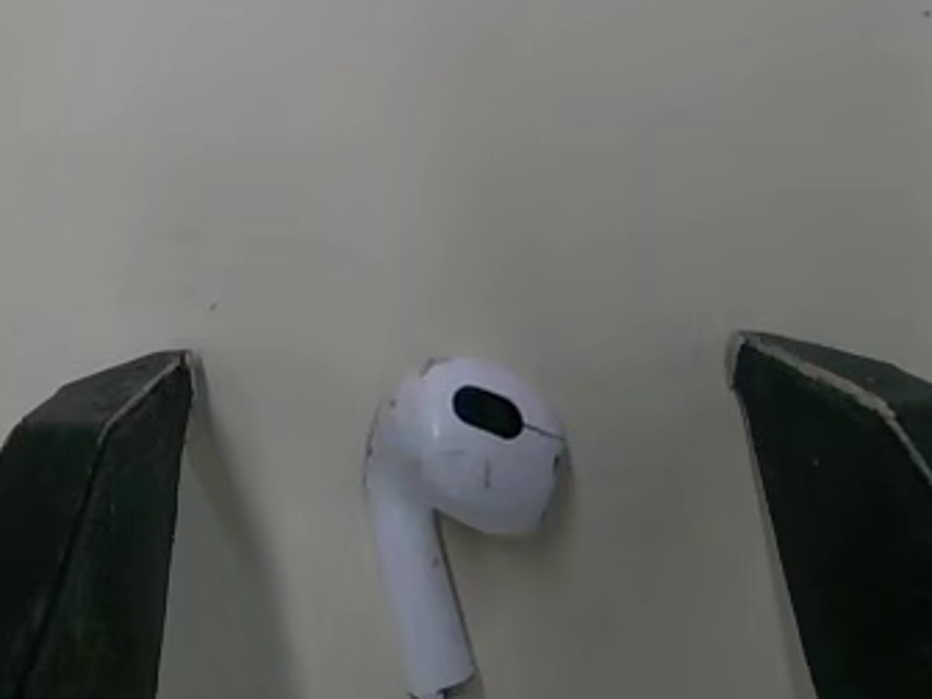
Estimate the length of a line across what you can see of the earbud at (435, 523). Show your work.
Actual span: about 2.5 cm
Opposite edges: (394, 615), (505, 367)
Span in pixels = sqrt((505 - 394)^2 + (615 - 367)^2) = 272 px
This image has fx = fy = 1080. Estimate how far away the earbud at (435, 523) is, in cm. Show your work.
Distance from the camera = focal length * actual span / span in pixels = 1080 * 2.5 / 272 = 9.9 cm
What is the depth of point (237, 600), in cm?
10.2
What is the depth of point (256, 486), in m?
0.103
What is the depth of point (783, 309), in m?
0.103
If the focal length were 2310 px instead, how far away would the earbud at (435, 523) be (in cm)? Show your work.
Distance from the camera = focal length * actual span / span in pixels = 2310 * 2.5 / 272 = 21.2 cm
